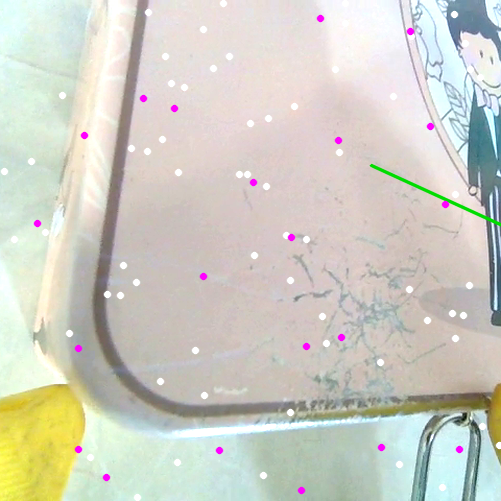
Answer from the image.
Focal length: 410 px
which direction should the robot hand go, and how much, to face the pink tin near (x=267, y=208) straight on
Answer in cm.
0.3 to the left, then 4.5 up
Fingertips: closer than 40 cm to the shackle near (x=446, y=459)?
yes
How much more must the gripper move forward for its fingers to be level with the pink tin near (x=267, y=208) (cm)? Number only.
0.8
